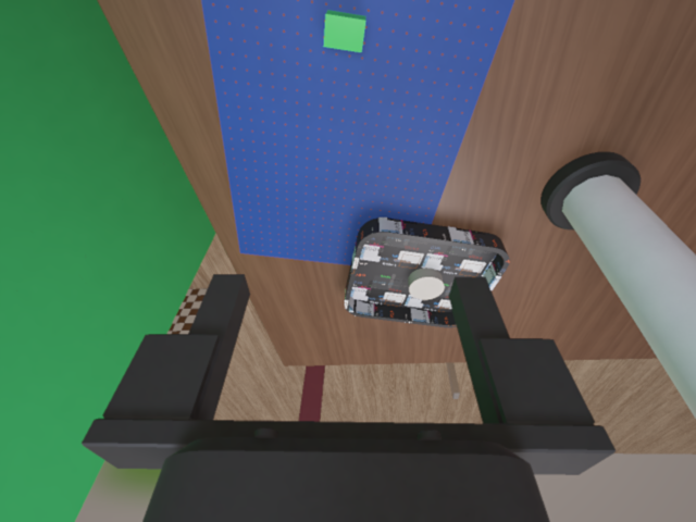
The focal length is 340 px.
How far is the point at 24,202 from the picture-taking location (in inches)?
19.87

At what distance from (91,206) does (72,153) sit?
0.092m

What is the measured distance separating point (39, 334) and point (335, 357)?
0.478m

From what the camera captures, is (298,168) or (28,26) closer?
(298,168)

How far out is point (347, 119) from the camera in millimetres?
333

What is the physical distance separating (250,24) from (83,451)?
0.709 meters

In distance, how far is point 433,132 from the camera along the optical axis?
33.8 cm

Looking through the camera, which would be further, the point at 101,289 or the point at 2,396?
the point at 101,289

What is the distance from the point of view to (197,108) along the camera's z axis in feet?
1.089

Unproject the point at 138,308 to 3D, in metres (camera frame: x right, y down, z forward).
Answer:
(-0.450, 0.102, 0.724)

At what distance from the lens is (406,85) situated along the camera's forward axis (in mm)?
309

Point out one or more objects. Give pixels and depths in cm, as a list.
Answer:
- tray [408,257]: 45.8 cm
- block [344,30]: 26.6 cm
- cap [425,283]: 46.7 cm

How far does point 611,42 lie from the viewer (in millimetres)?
280

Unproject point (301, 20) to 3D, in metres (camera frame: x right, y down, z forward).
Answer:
(-0.038, -0.198, 0.277)

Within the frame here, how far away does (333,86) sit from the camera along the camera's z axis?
31.2 centimetres

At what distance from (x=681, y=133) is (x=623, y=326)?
1.149ft

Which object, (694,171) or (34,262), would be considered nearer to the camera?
(694,171)

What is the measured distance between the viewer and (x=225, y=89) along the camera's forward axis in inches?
12.51
